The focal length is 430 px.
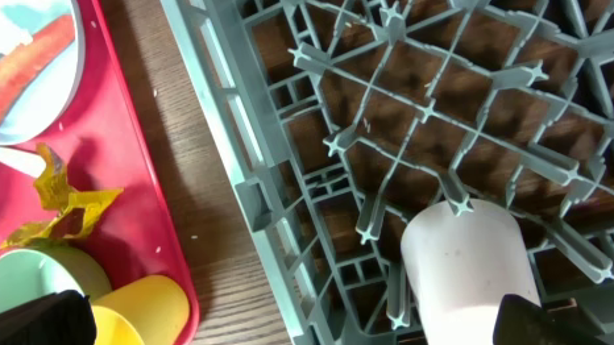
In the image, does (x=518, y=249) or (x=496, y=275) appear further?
(x=518, y=249)

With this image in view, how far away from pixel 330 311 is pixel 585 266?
167 millimetres

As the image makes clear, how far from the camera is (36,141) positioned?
0.388 meters

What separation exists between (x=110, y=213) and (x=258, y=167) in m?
0.197

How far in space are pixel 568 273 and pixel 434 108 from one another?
147mm

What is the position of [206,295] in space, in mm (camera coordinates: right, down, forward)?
(-90, 109, 379)

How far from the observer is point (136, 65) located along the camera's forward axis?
1.161 feet

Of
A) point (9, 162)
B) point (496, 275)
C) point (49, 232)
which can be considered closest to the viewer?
point (496, 275)

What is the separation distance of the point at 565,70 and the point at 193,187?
287mm

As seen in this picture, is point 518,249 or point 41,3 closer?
point 518,249

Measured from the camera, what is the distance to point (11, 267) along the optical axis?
0.381m

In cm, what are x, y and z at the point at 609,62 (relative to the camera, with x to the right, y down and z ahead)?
(18.8, -6.9, 26.9)

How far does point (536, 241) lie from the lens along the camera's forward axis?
0.301 meters

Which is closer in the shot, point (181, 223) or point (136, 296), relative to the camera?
point (136, 296)

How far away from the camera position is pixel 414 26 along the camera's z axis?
285 millimetres

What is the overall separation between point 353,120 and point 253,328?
0.202 meters

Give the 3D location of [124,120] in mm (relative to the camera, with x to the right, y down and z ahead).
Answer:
(-159, -45, 364)

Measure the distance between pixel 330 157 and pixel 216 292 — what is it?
0.161 meters

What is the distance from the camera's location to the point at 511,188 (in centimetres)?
29.2

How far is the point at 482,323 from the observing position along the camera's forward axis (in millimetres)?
215

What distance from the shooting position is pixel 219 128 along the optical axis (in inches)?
9.32

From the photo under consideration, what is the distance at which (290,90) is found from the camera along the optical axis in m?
0.310

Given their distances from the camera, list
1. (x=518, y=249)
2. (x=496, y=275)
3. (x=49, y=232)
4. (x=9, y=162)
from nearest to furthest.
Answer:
(x=496, y=275)
(x=518, y=249)
(x=49, y=232)
(x=9, y=162)
